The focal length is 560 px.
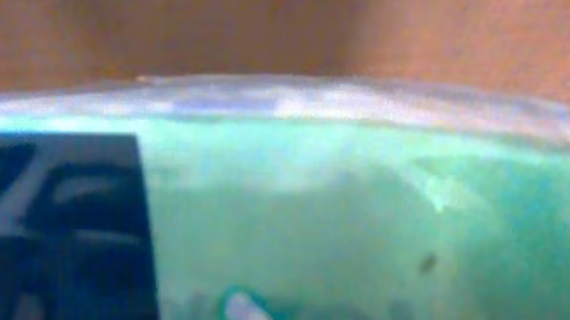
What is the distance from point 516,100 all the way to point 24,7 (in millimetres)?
145

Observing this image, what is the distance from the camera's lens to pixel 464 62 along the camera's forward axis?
0.152 metres

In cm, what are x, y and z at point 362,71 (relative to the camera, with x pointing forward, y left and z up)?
(15.8, -2.2, 2.5)

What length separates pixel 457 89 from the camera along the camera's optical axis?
0.496 feet

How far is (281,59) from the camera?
0.162m

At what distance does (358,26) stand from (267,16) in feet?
0.085

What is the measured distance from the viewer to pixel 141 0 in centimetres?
16.9

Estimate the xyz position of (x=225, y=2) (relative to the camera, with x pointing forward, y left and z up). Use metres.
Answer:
(0.164, 0.016, 0.044)

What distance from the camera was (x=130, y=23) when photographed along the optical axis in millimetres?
170

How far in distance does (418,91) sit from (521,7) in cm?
3.5

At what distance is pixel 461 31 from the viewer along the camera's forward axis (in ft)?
0.499

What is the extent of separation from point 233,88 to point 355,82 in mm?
35

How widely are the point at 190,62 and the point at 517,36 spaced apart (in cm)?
9.3

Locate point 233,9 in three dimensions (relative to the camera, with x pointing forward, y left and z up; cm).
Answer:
(16.4, 1.4, 4.2)

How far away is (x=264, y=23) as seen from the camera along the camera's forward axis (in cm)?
16.3

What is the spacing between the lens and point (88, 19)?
0.567 feet

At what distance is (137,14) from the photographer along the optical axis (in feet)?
0.557
